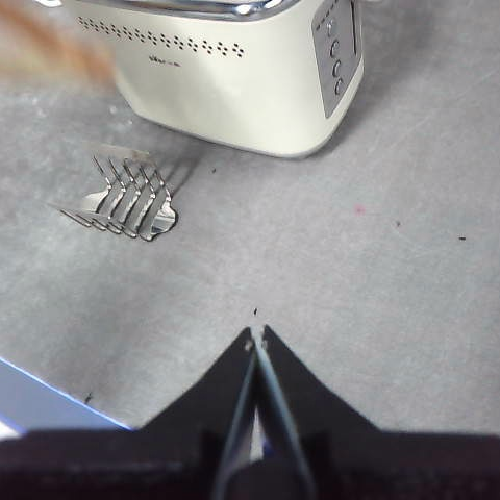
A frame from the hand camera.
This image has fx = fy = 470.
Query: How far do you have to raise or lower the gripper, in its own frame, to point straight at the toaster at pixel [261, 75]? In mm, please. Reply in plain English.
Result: The up/down offset of the toaster at pixel [261, 75] from the tool axis, in gripper coordinates, is 65mm up.
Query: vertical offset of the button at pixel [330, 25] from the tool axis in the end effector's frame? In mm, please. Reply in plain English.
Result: The gripper's vertical error to the button at pixel [330, 25], expressed in its own frame, is 101mm up.
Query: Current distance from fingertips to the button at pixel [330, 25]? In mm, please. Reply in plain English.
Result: The Euclidean distance from the gripper fingertips to the button at pixel [330, 25] is 321mm.
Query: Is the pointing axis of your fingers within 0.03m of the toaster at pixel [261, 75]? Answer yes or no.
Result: No.
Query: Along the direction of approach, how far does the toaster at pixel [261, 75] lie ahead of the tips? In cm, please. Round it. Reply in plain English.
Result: The toaster at pixel [261, 75] lies ahead of the gripper tips, along the gripper axis, by 29cm.
